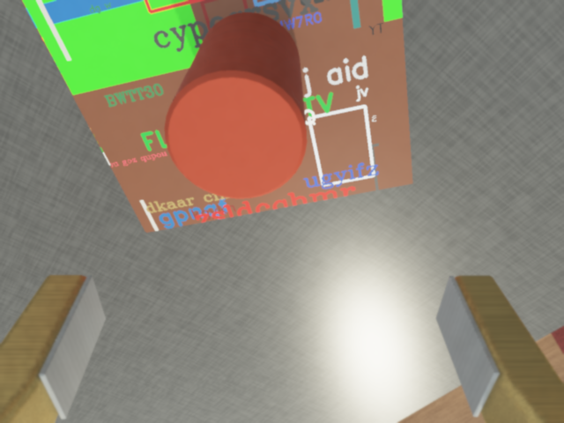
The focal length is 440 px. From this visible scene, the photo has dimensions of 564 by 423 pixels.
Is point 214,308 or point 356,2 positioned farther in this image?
point 214,308

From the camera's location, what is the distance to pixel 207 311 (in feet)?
1.000

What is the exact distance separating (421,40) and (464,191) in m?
0.090

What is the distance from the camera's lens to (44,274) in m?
0.284

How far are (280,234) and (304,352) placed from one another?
0.117 m

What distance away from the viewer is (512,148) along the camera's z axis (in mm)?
228

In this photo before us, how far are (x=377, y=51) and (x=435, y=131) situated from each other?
6.3 centimetres

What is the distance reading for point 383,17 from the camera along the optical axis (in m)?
0.172

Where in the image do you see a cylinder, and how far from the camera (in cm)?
[240,109], 12.2 cm

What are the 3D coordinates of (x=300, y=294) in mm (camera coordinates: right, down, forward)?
(12, 55, 294)

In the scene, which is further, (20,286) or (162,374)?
(162,374)

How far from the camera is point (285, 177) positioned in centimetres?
13.5

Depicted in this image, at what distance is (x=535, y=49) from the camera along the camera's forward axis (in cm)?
19.9

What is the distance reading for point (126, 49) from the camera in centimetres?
17.9

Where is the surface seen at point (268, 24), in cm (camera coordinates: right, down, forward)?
(-0.5, -6.9, 16.2)

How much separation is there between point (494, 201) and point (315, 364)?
0.181 metres

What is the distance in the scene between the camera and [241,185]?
0.450ft

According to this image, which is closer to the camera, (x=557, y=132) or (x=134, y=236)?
(x=557, y=132)
